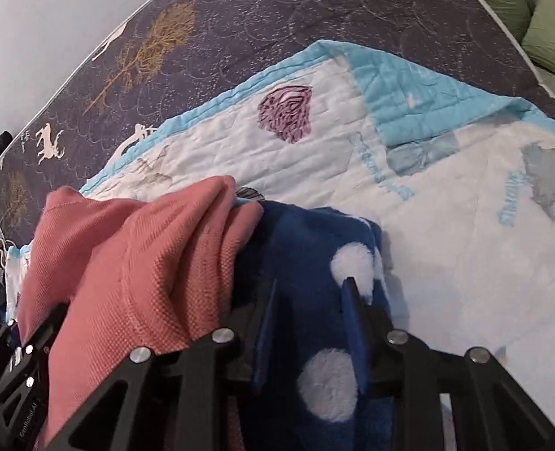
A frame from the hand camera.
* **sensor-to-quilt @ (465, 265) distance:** 164 millimetres
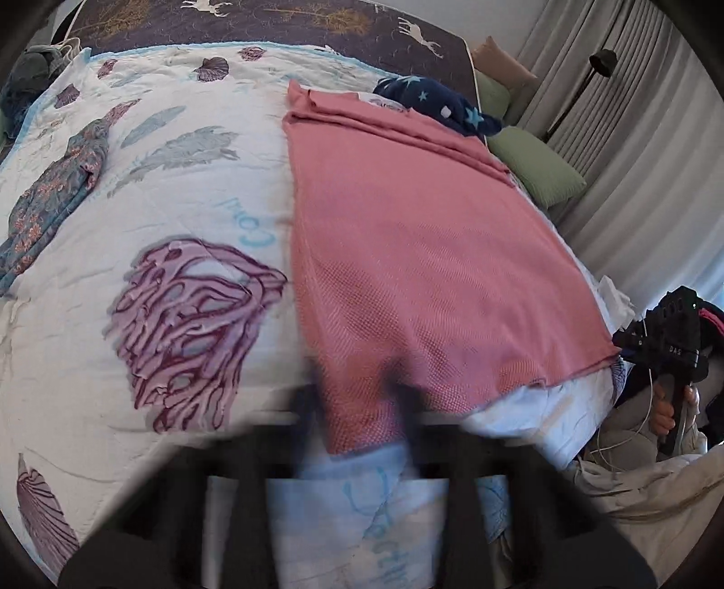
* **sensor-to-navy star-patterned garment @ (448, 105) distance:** 460 millimetres
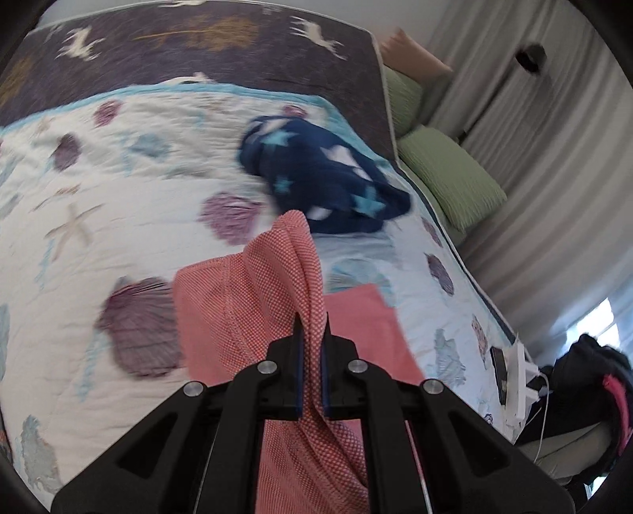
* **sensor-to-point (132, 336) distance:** 188 millimetres
